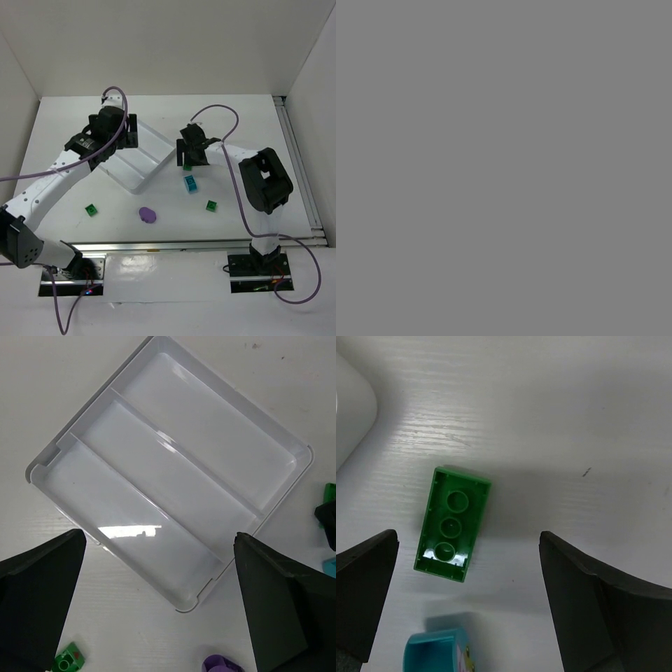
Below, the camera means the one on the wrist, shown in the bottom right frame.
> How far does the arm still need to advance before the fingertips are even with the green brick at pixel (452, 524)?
1.1 cm.
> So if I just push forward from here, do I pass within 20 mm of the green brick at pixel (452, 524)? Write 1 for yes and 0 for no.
1
